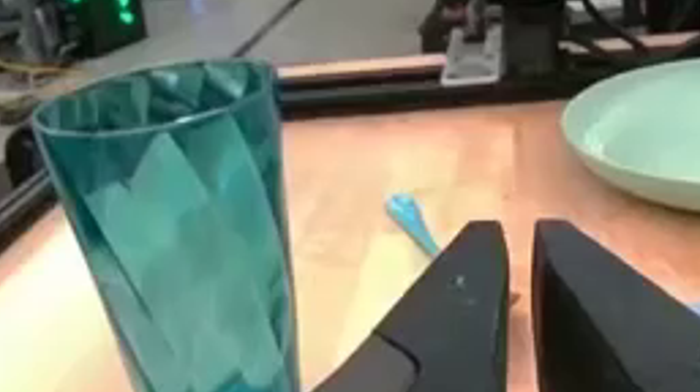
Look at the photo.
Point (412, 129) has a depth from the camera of 29 inches.
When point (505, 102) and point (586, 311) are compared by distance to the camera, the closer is point (586, 311).
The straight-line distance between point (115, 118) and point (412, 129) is 15 inches.
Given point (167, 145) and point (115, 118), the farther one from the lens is point (115, 118).
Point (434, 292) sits 3 inches from the camera.
